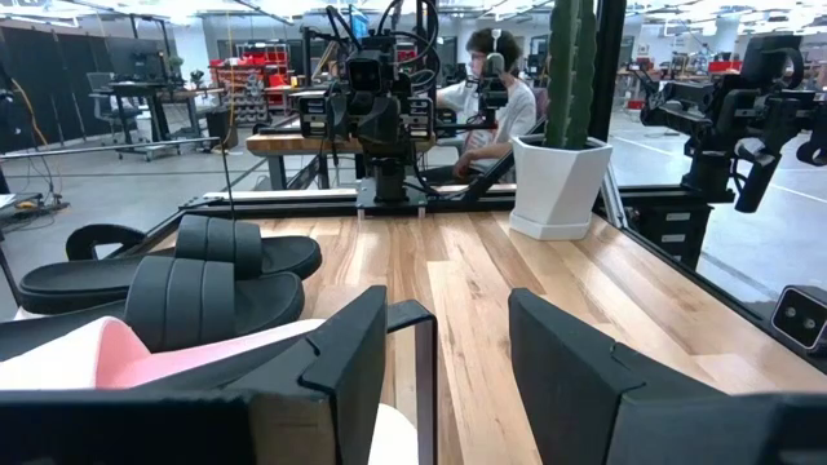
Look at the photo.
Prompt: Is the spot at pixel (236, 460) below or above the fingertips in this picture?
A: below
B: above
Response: A

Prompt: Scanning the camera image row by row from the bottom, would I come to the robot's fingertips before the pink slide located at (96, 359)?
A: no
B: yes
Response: A

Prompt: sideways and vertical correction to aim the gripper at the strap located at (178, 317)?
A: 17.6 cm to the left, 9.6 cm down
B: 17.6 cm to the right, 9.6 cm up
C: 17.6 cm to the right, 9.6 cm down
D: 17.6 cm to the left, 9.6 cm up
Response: A

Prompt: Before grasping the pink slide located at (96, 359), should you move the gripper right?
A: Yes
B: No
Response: B

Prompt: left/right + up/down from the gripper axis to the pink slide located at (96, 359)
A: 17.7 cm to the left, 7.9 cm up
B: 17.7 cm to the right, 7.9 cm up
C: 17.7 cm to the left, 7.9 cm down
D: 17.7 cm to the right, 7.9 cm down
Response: C

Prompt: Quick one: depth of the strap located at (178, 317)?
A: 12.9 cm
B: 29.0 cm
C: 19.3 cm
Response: B

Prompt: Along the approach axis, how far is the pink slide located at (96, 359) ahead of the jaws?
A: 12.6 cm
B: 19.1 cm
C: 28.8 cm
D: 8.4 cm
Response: D

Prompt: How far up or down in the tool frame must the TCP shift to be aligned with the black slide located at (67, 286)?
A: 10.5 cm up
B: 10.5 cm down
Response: B

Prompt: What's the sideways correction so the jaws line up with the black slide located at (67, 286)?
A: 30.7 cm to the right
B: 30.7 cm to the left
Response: B

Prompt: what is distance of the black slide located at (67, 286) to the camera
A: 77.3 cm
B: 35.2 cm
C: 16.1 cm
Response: B

